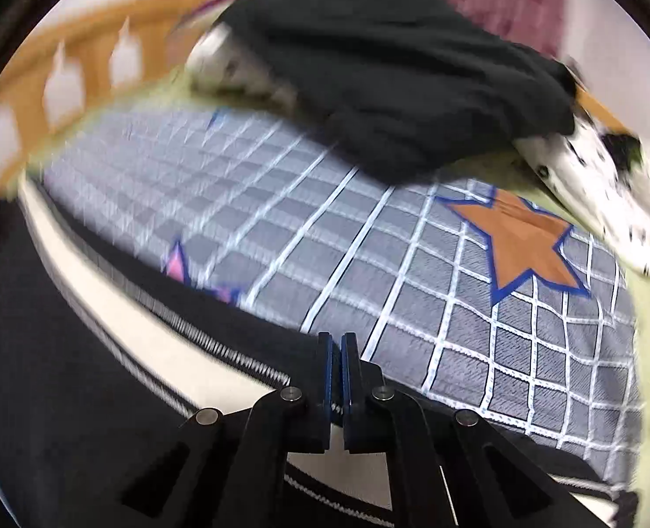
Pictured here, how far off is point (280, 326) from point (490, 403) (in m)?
0.14

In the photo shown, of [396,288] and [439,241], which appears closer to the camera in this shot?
[396,288]

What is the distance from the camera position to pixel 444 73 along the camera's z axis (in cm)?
21.3

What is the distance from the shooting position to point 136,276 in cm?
16.5

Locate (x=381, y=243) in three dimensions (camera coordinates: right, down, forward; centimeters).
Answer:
(4.5, -1.6, 21.4)

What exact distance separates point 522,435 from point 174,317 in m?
0.24

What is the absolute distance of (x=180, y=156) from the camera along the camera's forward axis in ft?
0.96

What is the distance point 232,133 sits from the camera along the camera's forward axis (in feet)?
1.03

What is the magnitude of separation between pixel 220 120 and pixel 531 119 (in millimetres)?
413

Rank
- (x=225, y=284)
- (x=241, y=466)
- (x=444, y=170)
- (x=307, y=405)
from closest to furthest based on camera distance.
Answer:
(x=241, y=466) → (x=307, y=405) → (x=225, y=284) → (x=444, y=170)

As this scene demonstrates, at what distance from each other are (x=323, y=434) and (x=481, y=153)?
322 millimetres

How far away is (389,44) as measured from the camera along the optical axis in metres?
0.22

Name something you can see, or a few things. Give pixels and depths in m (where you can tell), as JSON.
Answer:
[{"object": "pants", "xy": [69, 344]}, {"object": "orange star", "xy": [520, 239], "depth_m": 0.228}, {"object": "checked blanket", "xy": [419, 279], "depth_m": 0.195}]

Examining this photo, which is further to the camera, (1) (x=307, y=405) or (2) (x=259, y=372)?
(2) (x=259, y=372)

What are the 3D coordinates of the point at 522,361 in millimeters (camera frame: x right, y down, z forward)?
(146, 72, 152)

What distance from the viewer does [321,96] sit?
0.25 m

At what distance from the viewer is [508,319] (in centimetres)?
17.8

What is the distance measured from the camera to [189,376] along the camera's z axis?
0.412 feet
